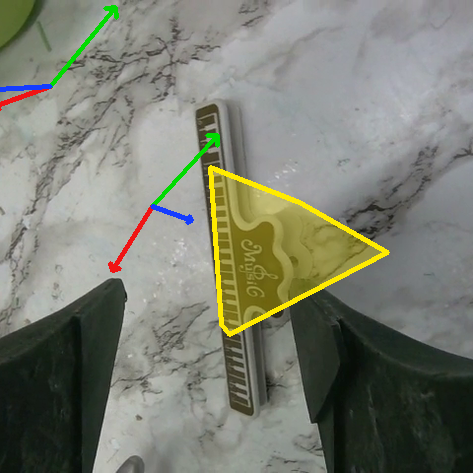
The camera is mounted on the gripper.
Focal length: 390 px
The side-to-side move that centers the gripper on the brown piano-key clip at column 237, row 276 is 1.3 cm to the right.
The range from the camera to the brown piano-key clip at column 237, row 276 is 17.5 cm.
